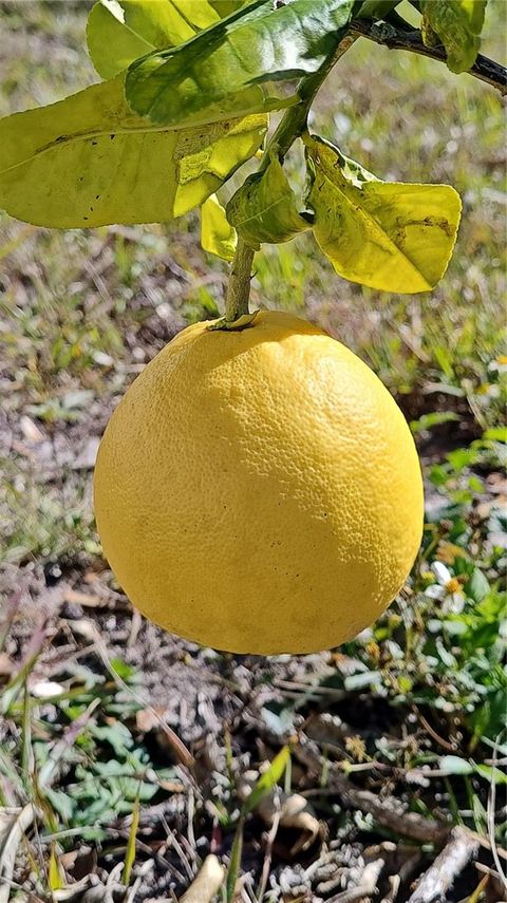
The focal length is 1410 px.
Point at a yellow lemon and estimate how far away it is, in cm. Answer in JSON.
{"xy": [260, 490], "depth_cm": 46.9}
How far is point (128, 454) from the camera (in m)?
0.491
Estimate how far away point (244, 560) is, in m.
0.471
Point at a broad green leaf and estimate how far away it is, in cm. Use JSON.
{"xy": [379, 223], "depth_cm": 48.2}
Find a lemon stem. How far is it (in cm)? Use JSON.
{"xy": [282, 144], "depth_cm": 46.9}
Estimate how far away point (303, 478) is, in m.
0.472
